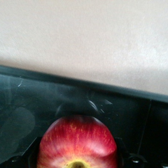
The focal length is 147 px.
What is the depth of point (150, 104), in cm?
18.8
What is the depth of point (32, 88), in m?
0.176
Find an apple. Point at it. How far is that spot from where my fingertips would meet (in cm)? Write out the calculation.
Where the fingertips would meet: pixel (78, 147), depth ≈ 16.4 cm
Apple: pixel (77, 151), depth ≈ 11.5 cm
Forward = object depth - fingertip depth = 11.5 - 16.4 = -4.9 cm
Right of the fingertips ≈ 0.2 cm
Down from the fingertips ≈ -1.5 cm
Straight-line distance = sqrt(forward^2 + right^2 + down^2) = sqrt((-4.9)^2 + 0.2^2 + (-1.5)^2) = 5.1 cm
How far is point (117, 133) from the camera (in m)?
0.192
